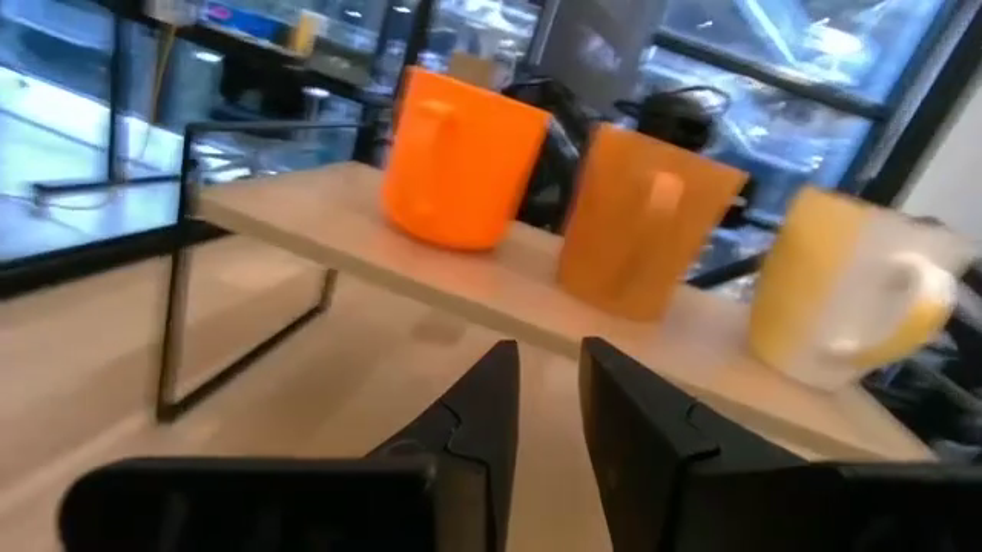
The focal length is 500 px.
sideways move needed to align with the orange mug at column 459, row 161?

30 mm left

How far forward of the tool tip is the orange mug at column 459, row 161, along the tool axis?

169 mm

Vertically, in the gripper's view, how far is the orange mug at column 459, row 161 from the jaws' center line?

26 mm up

